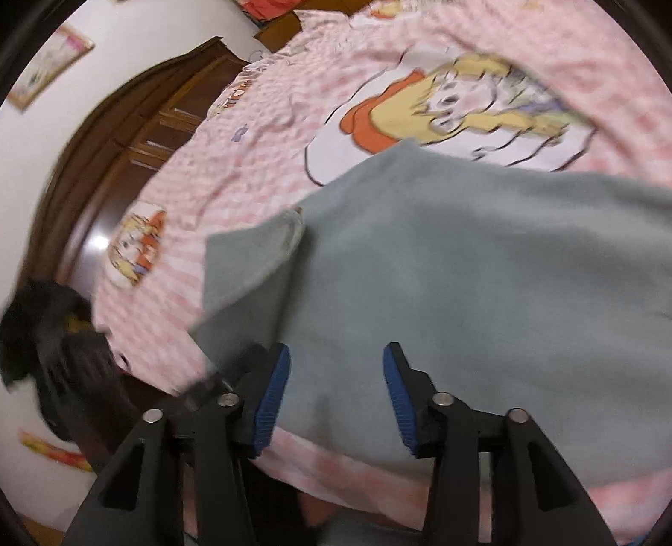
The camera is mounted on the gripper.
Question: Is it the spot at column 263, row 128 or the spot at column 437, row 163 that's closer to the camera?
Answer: spot at column 437, row 163

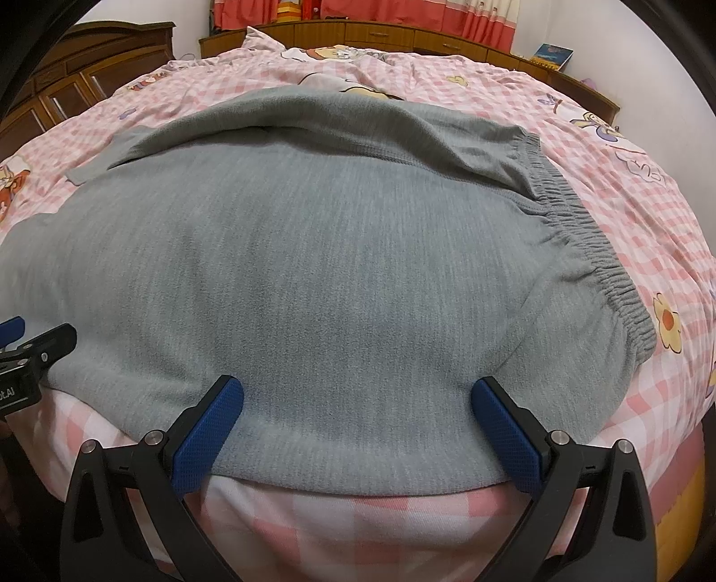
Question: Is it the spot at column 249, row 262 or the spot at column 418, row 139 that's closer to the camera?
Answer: spot at column 249, row 262

